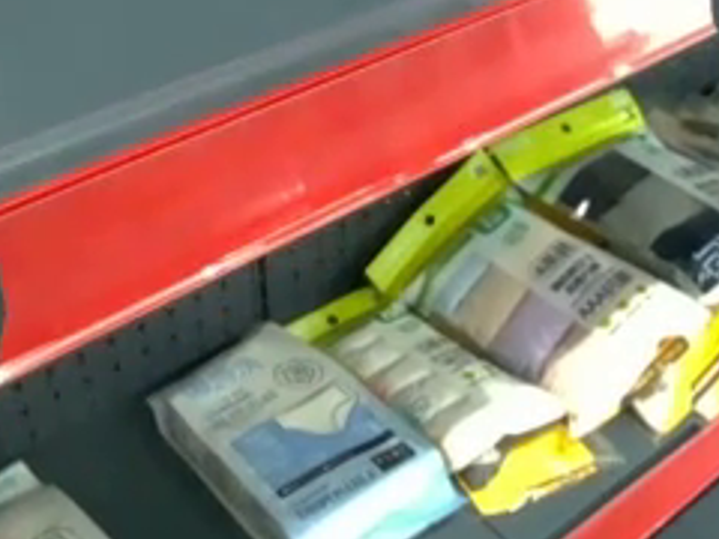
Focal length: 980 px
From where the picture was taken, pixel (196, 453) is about 67.0 cm away.
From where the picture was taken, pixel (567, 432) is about 69.1 cm away.
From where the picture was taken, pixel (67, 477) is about 68.2 cm away.
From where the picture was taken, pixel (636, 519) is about 68.6 cm away.
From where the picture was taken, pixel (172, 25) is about 28.1 cm away.
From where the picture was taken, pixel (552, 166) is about 82.7 cm away.
